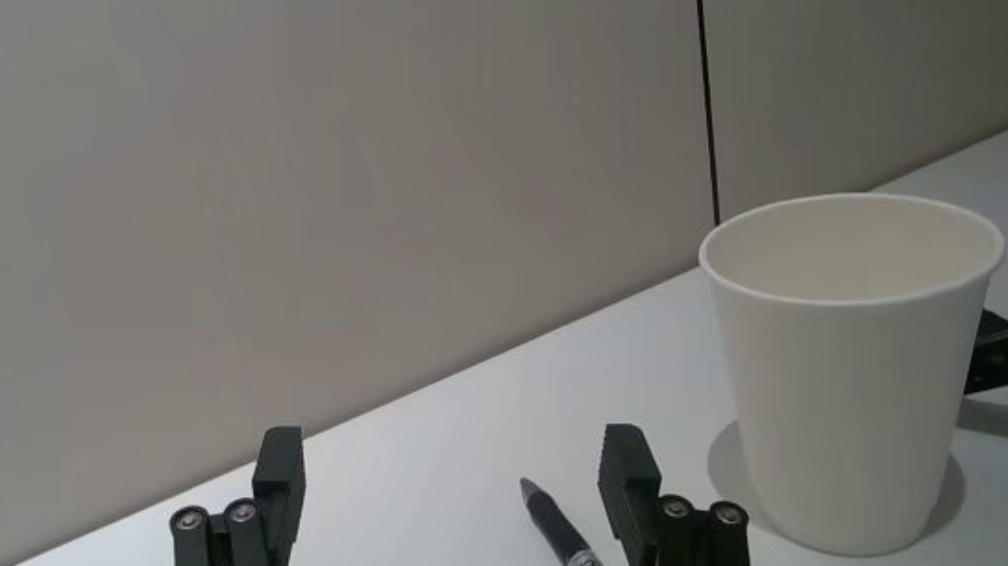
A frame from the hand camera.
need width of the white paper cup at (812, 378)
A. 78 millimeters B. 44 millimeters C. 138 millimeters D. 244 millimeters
A.
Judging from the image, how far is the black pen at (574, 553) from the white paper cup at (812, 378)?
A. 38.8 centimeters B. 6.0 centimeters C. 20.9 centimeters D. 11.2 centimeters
D.
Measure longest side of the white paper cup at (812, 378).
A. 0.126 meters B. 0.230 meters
A.
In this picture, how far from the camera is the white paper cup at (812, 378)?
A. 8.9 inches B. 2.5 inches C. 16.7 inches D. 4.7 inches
A.
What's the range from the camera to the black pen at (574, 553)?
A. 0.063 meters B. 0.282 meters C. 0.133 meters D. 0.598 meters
B.
